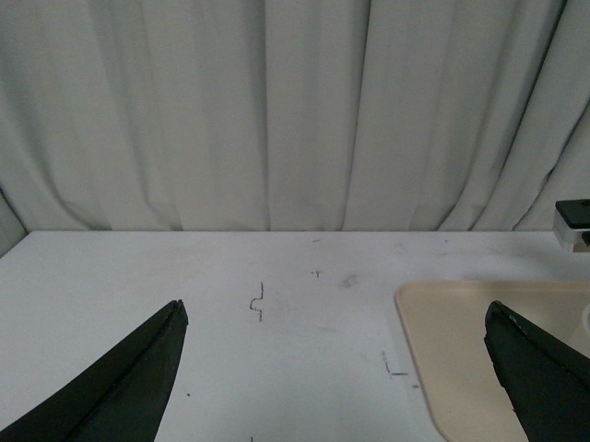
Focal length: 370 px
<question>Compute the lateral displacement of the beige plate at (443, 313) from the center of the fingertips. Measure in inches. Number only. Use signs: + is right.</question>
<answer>6.9</answer>
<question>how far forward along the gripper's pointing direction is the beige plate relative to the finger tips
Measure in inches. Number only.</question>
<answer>10.2</answer>
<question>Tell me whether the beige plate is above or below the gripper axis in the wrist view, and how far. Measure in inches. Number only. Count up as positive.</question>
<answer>-9.8</answer>
